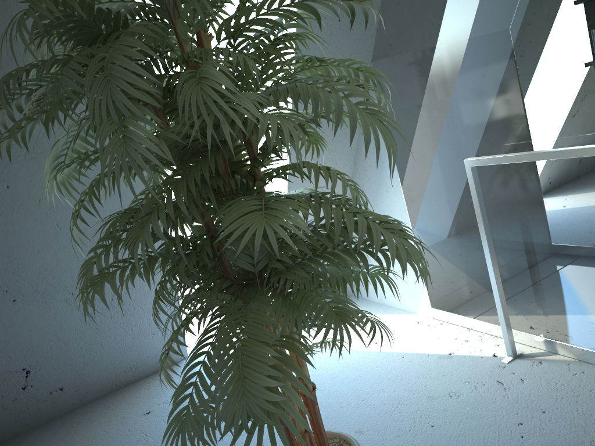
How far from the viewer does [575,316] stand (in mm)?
1961

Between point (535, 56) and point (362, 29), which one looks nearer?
point (535, 56)

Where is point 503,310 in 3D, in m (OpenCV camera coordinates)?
(0.84, 0.36, 2.11)

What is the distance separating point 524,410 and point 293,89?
1463mm

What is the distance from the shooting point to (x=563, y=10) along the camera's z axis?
5.33 feet

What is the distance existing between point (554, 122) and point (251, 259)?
1.22m

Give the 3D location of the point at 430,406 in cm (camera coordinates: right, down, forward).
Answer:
(51, 71, 199)

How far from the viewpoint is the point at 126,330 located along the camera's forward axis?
2.73 m

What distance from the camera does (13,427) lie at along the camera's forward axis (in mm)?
2711

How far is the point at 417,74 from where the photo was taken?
226 cm

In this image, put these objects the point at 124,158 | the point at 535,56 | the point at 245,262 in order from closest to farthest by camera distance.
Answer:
the point at 124,158 < the point at 245,262 < the point at 535,56

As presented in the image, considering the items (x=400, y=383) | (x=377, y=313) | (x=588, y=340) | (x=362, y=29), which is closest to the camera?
(x=588, y=340)

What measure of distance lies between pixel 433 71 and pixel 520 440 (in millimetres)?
1444

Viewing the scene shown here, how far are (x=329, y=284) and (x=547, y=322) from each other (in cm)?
130

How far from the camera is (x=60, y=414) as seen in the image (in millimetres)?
2851

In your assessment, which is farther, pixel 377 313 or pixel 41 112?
pixel 377 313

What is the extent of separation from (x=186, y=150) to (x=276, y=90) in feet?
0.90

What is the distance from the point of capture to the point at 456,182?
227 centimetres

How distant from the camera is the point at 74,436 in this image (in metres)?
2.57

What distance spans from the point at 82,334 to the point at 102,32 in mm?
1827

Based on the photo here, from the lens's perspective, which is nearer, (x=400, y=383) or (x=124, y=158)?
(x=124, y=158)

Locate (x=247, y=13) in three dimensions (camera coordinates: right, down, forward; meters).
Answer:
(-0.11, -0.48, 1.17)

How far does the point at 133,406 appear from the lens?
107 inches
